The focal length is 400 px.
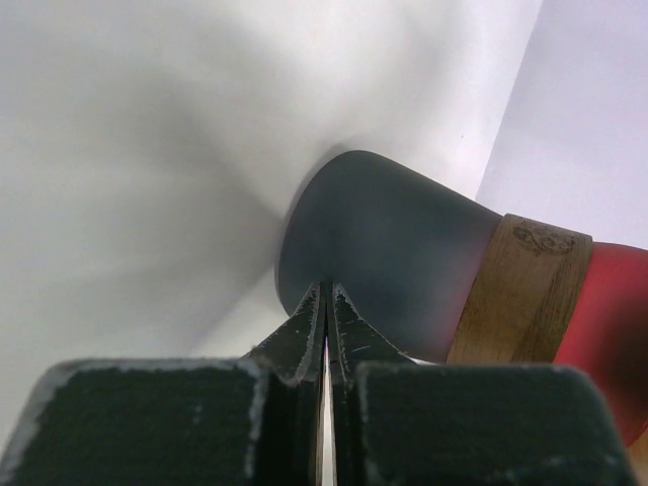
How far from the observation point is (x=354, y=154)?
0.597ft

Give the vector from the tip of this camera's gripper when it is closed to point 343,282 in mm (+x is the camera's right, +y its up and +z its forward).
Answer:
(7, 2, 5)

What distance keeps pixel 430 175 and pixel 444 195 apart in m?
0.159

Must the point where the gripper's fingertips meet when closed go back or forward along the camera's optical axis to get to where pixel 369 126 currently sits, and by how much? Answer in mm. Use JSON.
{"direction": "forward", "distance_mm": 48}

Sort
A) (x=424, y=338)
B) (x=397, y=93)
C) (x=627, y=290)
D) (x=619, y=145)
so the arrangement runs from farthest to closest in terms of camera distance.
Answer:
(x=619, y=145) → (x=397, y=93) → (x=424, y=338) → (x=627, y=290)

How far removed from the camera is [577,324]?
0.122m

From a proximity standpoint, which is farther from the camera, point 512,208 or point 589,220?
point 512,208

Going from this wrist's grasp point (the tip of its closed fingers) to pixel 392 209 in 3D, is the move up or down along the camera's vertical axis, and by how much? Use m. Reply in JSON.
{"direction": "up", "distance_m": 0.031}

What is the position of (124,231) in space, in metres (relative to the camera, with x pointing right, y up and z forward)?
(-0.053, 0.004, 0.101)

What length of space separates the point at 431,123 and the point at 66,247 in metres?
0.243

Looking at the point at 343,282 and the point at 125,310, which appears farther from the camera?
the point at 343,282

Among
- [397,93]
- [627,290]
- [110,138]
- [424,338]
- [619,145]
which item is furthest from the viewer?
[619,145]

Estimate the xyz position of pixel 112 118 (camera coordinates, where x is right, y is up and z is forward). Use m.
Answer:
(-0.049, 0.029, 0.089)

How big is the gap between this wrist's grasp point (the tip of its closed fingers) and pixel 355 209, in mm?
35

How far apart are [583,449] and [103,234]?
102 millimetres

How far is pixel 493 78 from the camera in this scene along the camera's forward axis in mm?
393

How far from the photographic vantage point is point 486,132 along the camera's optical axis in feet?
1.469

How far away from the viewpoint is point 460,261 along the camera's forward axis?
0.141 metres

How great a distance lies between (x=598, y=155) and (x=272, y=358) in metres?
0.534

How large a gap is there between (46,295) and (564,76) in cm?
58.0

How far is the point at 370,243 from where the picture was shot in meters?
0.153

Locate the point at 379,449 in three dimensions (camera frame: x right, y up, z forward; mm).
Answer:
(4, -16, 31)

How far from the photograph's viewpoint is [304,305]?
0.115 meters

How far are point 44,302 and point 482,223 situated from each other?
13.8cm

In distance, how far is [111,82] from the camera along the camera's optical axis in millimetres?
87

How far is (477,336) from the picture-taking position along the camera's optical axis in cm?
13.4

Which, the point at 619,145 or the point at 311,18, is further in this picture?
the point at 619,145
